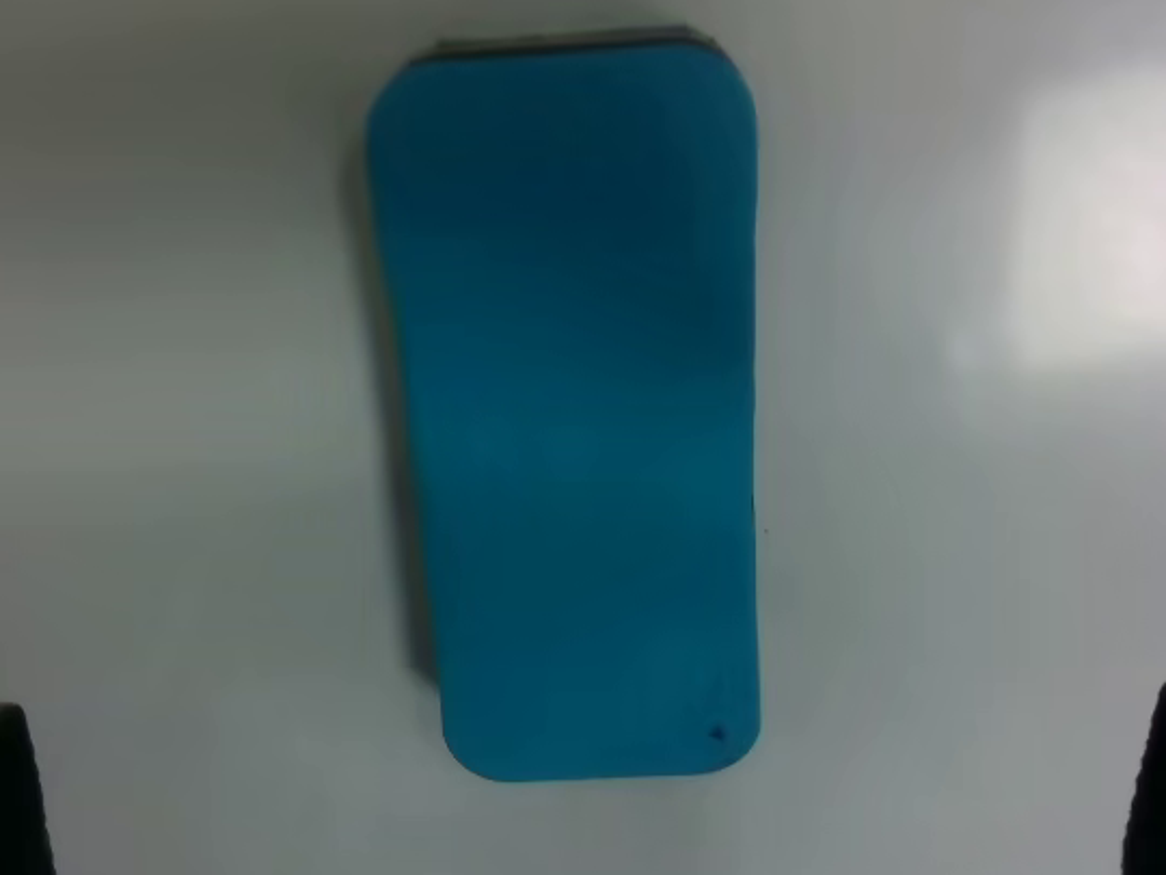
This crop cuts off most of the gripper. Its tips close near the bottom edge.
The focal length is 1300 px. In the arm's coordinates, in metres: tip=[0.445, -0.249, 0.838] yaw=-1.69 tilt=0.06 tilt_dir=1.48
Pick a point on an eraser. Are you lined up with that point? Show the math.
Eraser: at (568, 411)
Going straight down, the gripper lands at: (604, 505)
Error right in the image ~ -0.006 m
Error up in the image ~ 0.015 m
Image right, in the arm's axes = (cos(yaw), sin(yaw)) = (cos(-1.69), sin(-1.69)) = (-0.119, -0.993)
Image up, in the arm's axes = (-sin(yaw), cos(yaw)) = (0.993, -0.119)
Move = error right * image right + error up * image up = -0.006 * (-0.119, -0.993) + 0.015 * (0.993, -0.119) = (0.016, 0.004) m
Target = tip + move = (0.445, -0.249) + (0.016, 0.004) = (0.461, -0.245) m
Length of the move = sqrt(0.016**2 + 0.004**2) = 0.016 m
Lined up (within 0.02 m)? 0.016 < 0.02, so yes
